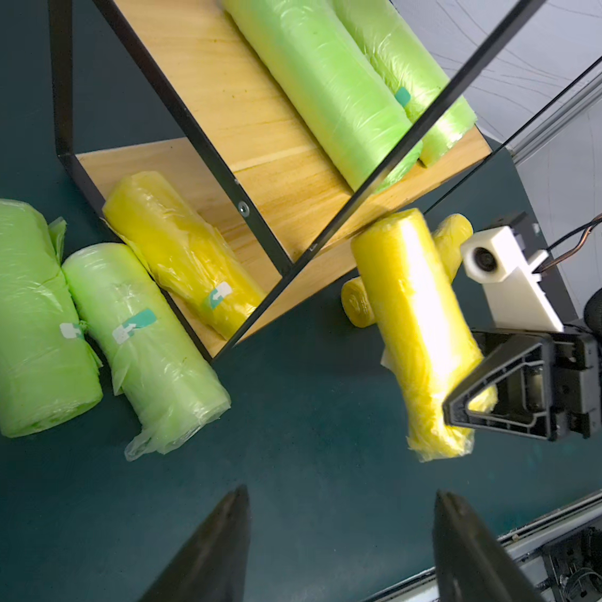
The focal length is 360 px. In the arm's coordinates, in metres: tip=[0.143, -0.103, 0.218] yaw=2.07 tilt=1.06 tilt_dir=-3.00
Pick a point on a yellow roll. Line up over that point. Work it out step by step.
Yellow roll: at (187, 257)
Spot straight below the gripper: (186, 515)
Gap right in the image ≈ -0.041 m
Gap up in the image ≈ 0.155 m
Image right, in the arm's axes = (cos(yaw), sin(yaw)) = (cos(2.07), sin(2.07)) = (-0.479, 0.878)
Image up, in the arm's axes = (-sin(yaw), cos(yaw)) = (-0.878, -0.479)
Move = gap right × image right + gap up × image up = -0.041 × (-0.479, 0.878) + 0.155 × (-0.878, -0.479) = (-0.116, -0.110) m
Goal = tip + move = (0.143, -0.103) + (-0.116, -0.110) = (0.027, -0.213) m
Length of the move = √((-0.116)² + (-0.110)²) = 0.160 m
Lined up to begin with (within 0.02 m)? 0.160 ≥ 0.02, so no
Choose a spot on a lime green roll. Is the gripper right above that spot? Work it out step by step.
Lime green roll: at (37, 359)
Spot straight below the gripper: (186, 515)
Gap right in the image ≈ -0.103 m
Gap up in the image ≈ 0.073 m
Image right, in the arm's axes = (cos(yaw), sin(yaw)) = (cos(2.07), sin(2.07)) = (-0.479, 0.878)
Image up, in the arm's axes = (-sin(yaw), cos(yaw)) = (-0.878, -0.479)
Move = gap right × image right + gap up × image up = -0.103 × (-0.479, 0.878) + 0.073 × (-0.878, -0.479) = (-0.015, -0.125) m
Goal = tip + move = (0.143, -0.103) + (-0.015, -0.125) = (0.128, -0.228) m
Length of the move = √((-0.015)² + (-0.125)²) = 0.126 m
Lined up (within 0.02 m)? 0.126 ≥ 0.02, so no
